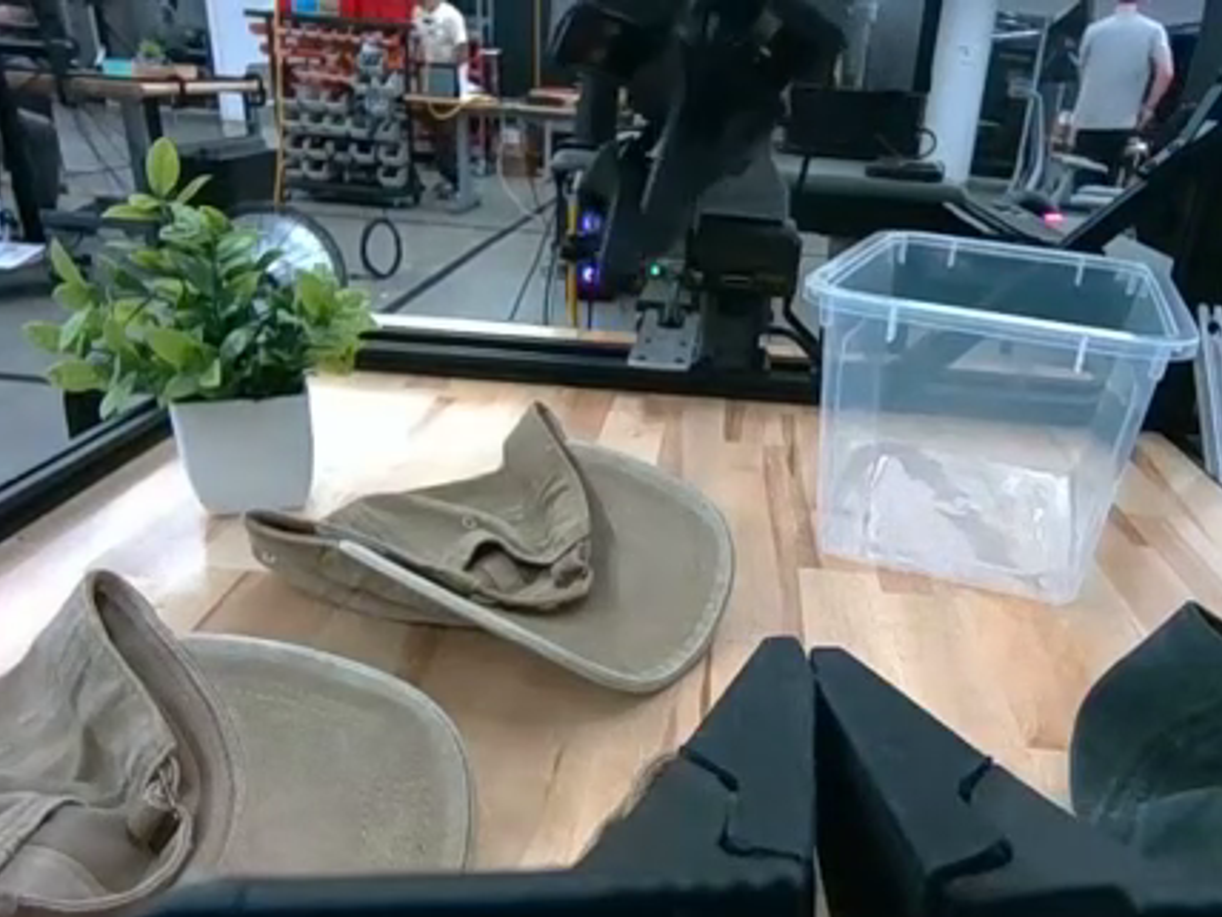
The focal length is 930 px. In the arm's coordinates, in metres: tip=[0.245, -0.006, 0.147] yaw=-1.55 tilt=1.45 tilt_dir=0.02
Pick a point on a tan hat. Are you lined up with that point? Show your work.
Tan hat: at (158, 761)
Going straight down, the gripper lands: below the picture
Offset right in the picture ≈ -0.175 m
Offset up in the picture ≈ 0.126 m
Picture right, in the arm's axes = (cos(yaw), sin(yaw)) = (cos(-1.55), sin(-1.55)) = (0.021, -1.000)
Picture up, in the arm's axes = (-sin(yaw), cos(yaw)) = (1.000, 0.021)
Move = offset right × picture right + offset up × picture up = -0.175 × (0.021, -1.000) + 0.126 × (1.000, 0.021) = (0.122, 0.178) m
Goal = tip + move = (0.245, -0.006) + (0.122, 0.178) = (0.367, 0.172) m
Distance to move = √(0.122² + 0.178²) = 0.216 m
Lined up (within 0.02 m)? 0.216 ≥ 0.02, so no
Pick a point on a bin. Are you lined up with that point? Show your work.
Bin: at (1000, 344)
Going straight down, the gripper lands: below the picture
Offset right in the picture ≈ 0.112 m
Offset up in the picture ≈ 0.319 m
Picture right, in the arm's axes = (cos(yaw), sin(yaw)) = (cos(-1.55), sin(-1.55)) = (0.021, -1.000)
Picture up, in the arm's axes = (-sin(yaw), cos(yaw)) = (1.000, 0.021)
Move = offset right × picture right + offset up × picture up = 0.112 × (0.021, -1.000) + 0.319 × (1.000, 0.021) = (0.321, -0.105) m
Goal = tip + move = (0.245, -0.006) + (0.321, -0.105) = (0.566, -0.111) m
Distance to move = √(0.321² + (-0.105)²) = 0.338 m
Lined up (within 0.02 m)? 0.338 ≥ 0.02, so no
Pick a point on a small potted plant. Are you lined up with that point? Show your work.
Small potted plant: at (175, 295)
Going straight down, the gripper lands: below the picture
Offset right in the picture ≈ -0.274 m
Offset up in the picture ≈ 0.346 m
Picture right, in the arm's axes = (cos(yaw), sin(yaw)) = (cos(-1.55), sin(-1.55)) = (0.021, -1.000)
Picture up, in the arm's axes = (-sin(yaw), cos(yaw)) = (1.000, 0.021)
Move = offset right × picture right + offset up × picture up = -0.274 × (0.021, -1.000) + 0.346 × (1.000, 0.021) = (0.340, 0.281) m
Goal = tip + move = (0.245, -0.006) + (0.340, 0.281) = (0.585, 0.275) m
Distance to move = √(0.340² + 0.281²) = 0.441 m
Lined up (within 0.02 m)? 0.441 ≥ 0.02, so no
